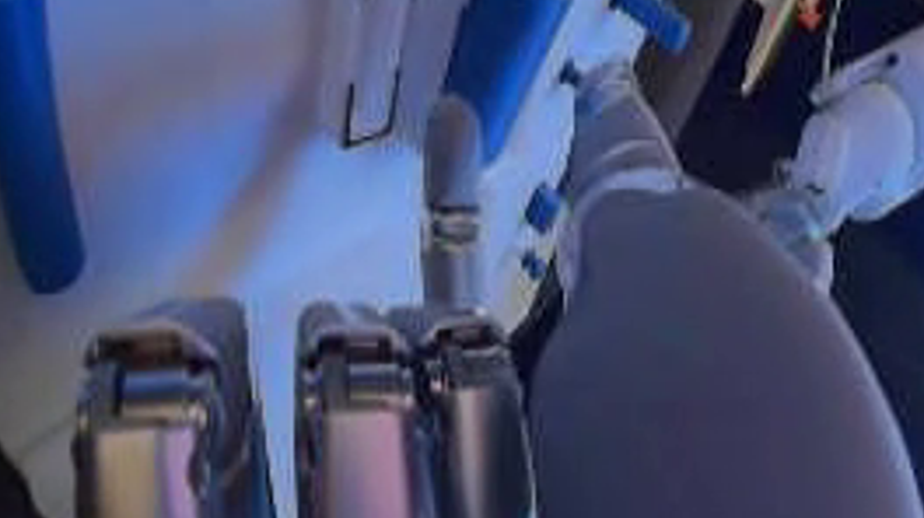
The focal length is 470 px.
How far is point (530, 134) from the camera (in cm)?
25.1
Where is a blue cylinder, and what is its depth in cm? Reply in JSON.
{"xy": [505, 33], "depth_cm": 13.6}
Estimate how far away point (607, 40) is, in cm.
27.7
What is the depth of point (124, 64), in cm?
7.3
